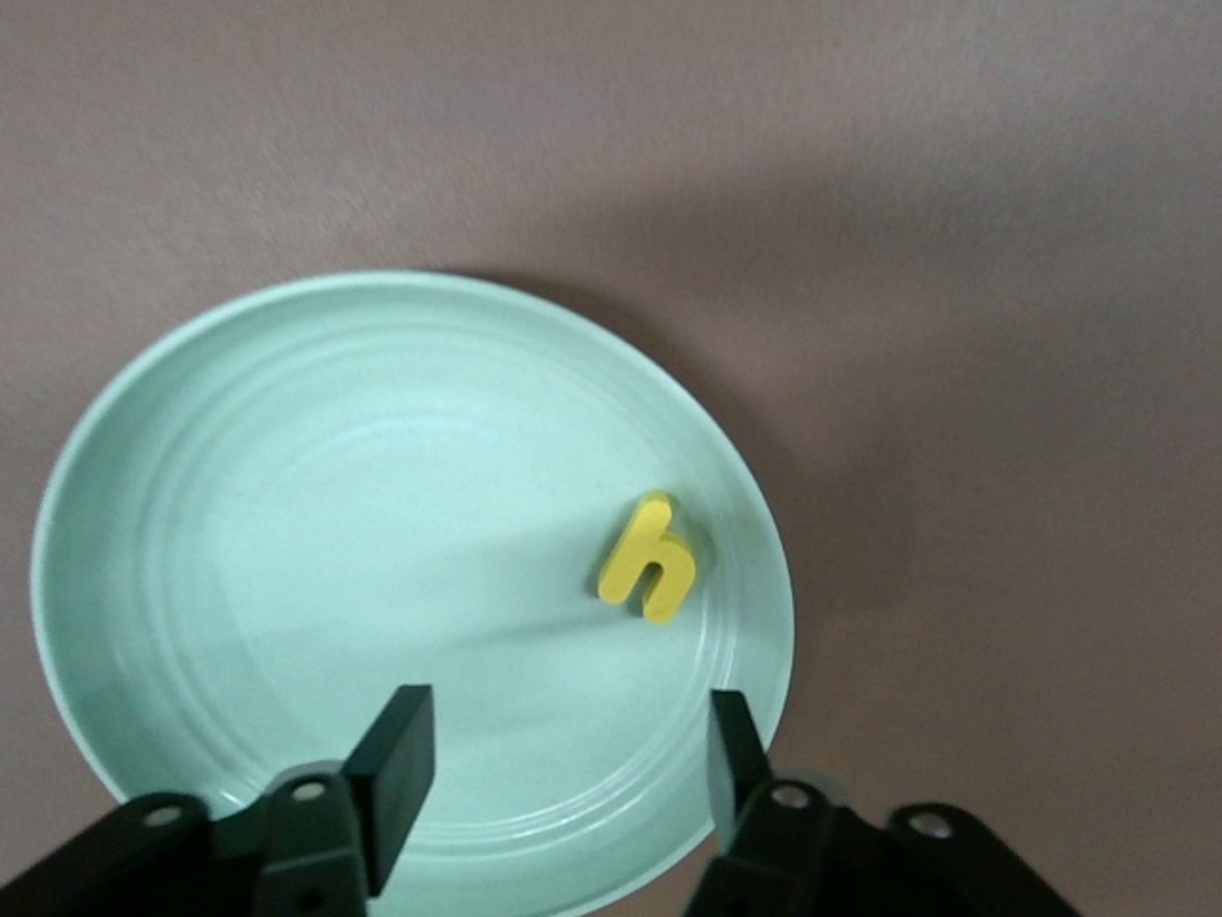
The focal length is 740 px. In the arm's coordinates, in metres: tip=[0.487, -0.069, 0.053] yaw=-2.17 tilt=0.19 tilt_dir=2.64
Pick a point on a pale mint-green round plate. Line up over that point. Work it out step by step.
Pale mint-green round plate: pixel (363, 486)
Going straight down, the gripper lands at: (578, 623)
Error right in the image ≈ -0.058 m
Error up in the image ≈ 0.045 m
Image right, in the arm's axes = (cos(yaw), sin(yaw)) = (cos(-2.17), sin(-2.17)) = (-0.564, -0.826)
Image up, in the arm's axes = (-sin(yaw), cos(yaw)) = (0.826, -0.564)
Move = error right × image right + error up × image up = -0.058 × (-0.564, -0.826) + 0.045 × (0.826, -0.564) = (0.070, 0.023) m
Goal = tip + move = (0.487, -0.069) + (0.070, 0.023) = (0.557, -0.046) m
Distance to move = √(0.070² + 0.023²) = 0.074 m
Lined up before moving (within 0.02 m)? 0.074 ≥ 0.02, so no
